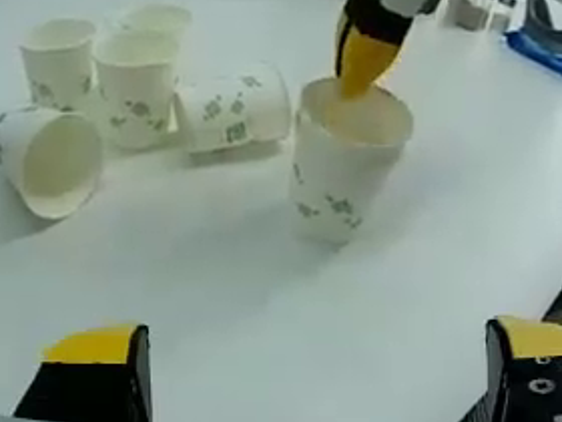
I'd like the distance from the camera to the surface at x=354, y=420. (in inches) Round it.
8
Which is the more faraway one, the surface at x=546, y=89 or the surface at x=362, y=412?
surface at x=546, y=89
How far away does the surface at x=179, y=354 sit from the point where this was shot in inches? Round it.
9
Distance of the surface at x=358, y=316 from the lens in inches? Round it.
10
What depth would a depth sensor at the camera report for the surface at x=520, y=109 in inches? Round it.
20
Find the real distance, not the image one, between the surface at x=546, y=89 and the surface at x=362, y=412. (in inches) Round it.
24
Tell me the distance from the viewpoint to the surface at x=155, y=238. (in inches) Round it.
11
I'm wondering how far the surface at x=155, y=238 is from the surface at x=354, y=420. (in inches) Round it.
7
